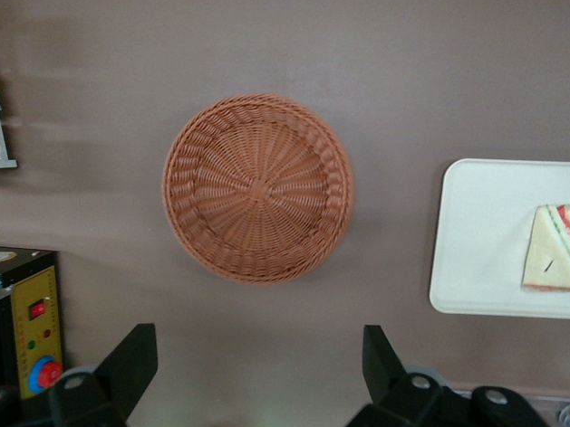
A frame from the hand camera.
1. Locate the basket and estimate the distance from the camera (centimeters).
(258, 188), 58 centimeters
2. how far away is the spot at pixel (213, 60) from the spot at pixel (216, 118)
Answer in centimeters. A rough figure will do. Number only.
10
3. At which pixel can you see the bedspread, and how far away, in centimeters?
no bedspread in this image
